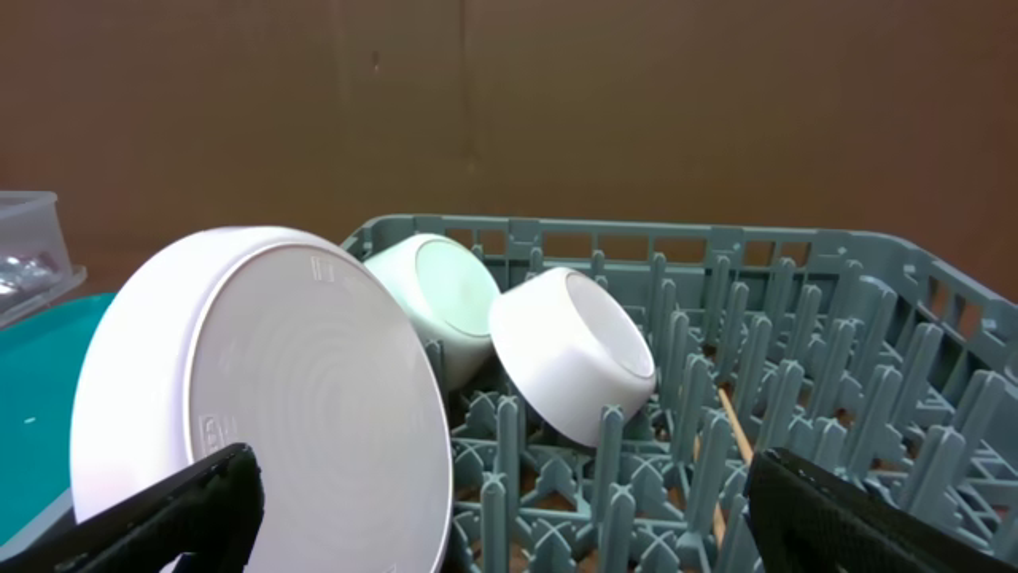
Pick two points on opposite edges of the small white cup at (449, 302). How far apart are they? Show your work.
Physical size ~ 9.9 cm
Opposite edges: (407, 239), (486, 357)
Size in the image = sqrt((486 - 407)**2 + (357 - 239)**2) = 142 px
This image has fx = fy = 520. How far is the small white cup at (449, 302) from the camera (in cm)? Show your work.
Depth = focal length * physical size / size in the image = 520 * 9.9 / 142 = 36.3 cm
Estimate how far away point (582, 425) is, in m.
0.292
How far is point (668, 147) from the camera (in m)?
0.562
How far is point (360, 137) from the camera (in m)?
0.610
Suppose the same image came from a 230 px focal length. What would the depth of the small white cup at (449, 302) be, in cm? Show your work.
Depth = focal length * physical size / size in the image = 230 * 9.9 / 142 = 16.0 cm
